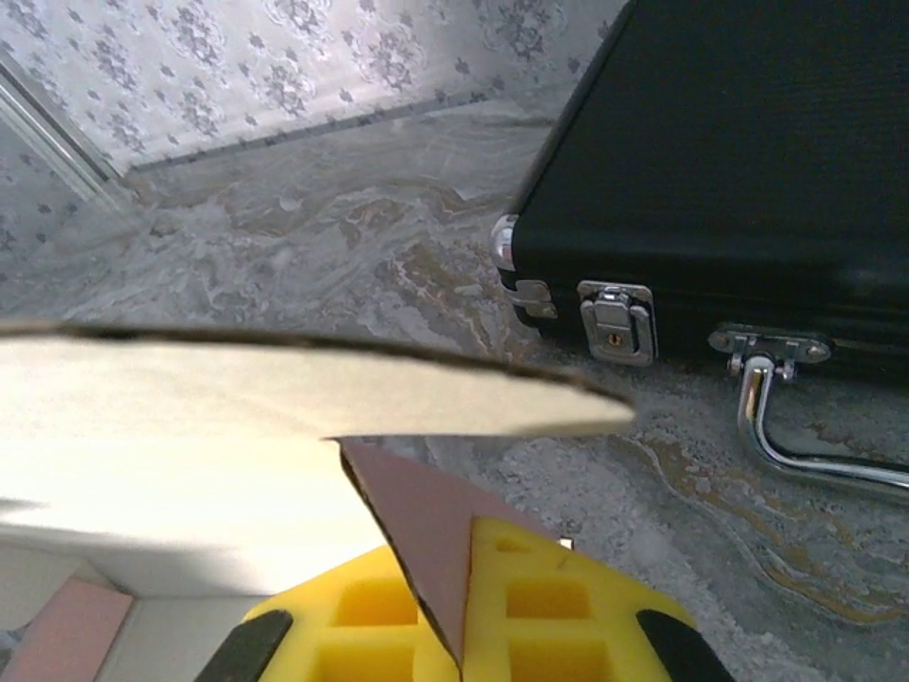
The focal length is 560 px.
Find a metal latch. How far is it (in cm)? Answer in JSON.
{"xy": [617, 311], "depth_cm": 19.6}
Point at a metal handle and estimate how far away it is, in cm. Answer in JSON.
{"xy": [875, 476], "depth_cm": 16.4}
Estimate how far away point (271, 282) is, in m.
0.372
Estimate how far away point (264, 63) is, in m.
0.496
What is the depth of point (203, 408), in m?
0.071
